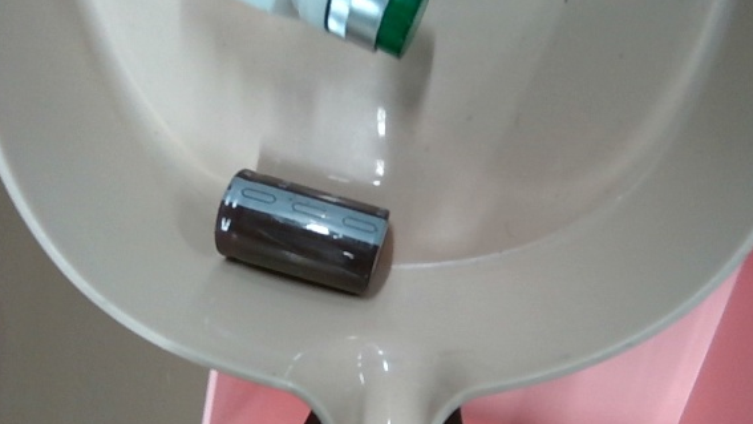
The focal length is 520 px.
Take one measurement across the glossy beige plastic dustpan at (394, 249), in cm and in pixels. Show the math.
True size ≈ 17.9 cm
Endpoints: (45, 249), (749, 249)
Apparent size = 749 − 45 = 704 px
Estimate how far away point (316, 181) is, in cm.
18.0
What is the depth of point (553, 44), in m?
0.166
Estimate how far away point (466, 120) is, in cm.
17.4
